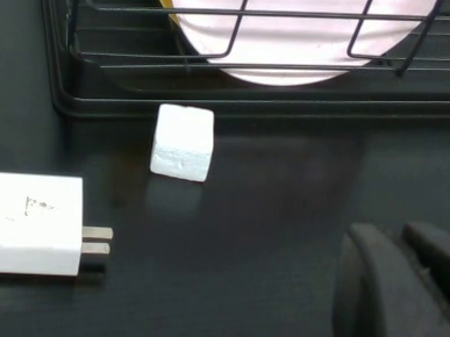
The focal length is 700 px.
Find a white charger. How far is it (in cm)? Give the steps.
Position in the image: (28, 230)
Edges: (40, 273), (44, 176)
Span in the image = √((44 - 40)² + (273 - 176)²) = 97 px
True span ≈ 5.0 cm
Depth = focal length · true span / span in the image = 700 · 5.0 / 97 = 36.1 cm
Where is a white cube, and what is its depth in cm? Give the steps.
Position in the image: (184, 135)
Edges: (178, 177), (189, 107)
Span in the image = √((189 - 178)² + (177 - 107)²) = 71 px
True span ≈ 4.4 cm
Depth = focal length · true span / span in the image = 700 · 4.4 / 71 = 43.4 cm
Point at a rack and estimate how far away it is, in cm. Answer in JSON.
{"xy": [121, 59], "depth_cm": 48.8}
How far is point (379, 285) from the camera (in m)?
0.090
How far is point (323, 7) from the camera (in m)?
0.486
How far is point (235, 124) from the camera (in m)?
0.470
